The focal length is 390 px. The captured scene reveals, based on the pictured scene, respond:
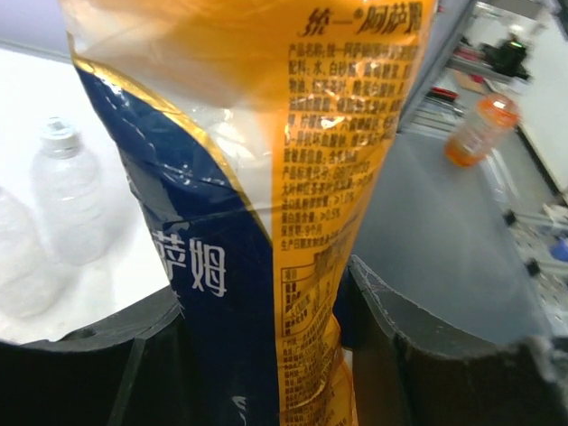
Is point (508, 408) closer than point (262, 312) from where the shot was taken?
Yes

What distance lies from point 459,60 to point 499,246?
0.781 m

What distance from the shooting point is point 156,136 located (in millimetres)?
63

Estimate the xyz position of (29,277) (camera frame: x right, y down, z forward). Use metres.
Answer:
(-0.256, 0.065, 0.400)

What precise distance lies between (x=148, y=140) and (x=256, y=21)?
25 millimetres

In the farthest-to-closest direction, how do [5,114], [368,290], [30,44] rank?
1. [30,44]
2. [5,114]
3. [368,290]

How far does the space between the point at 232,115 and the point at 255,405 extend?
0.222ft

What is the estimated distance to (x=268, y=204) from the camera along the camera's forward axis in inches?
2.58

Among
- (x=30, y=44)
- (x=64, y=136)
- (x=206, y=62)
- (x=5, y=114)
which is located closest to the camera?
(x=206, y=62)

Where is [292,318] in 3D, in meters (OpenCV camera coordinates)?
(0.002, 0.021, 0.079)

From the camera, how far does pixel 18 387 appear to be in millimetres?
43

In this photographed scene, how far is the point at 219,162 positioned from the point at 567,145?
9.345ft

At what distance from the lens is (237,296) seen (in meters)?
0.074

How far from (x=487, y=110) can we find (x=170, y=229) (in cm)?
83.7

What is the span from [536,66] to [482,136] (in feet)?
7.553

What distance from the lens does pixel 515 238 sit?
75.7 centimetres

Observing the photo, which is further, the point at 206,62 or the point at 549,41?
the point at 549,41

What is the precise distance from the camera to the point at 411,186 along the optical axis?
2.535 ft

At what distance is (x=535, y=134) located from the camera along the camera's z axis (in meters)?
2.523

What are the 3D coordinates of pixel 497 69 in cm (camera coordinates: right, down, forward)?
(72.2, -48.7, 128.8)

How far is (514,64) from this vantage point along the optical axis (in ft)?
4.163

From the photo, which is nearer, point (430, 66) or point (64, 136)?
point (64, 136)

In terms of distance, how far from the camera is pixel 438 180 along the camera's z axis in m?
0.810
